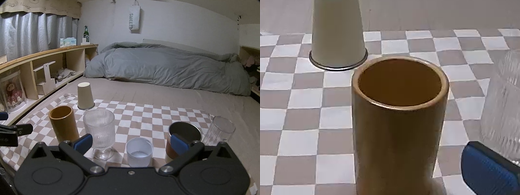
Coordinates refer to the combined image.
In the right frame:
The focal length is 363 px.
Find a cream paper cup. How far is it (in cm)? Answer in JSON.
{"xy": [337, 23], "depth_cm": 47.1}
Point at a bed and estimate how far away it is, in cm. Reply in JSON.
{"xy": [487, 2], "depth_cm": 87.6}
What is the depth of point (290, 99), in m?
0.437
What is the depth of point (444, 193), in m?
0.306
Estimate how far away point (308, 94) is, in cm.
44.5
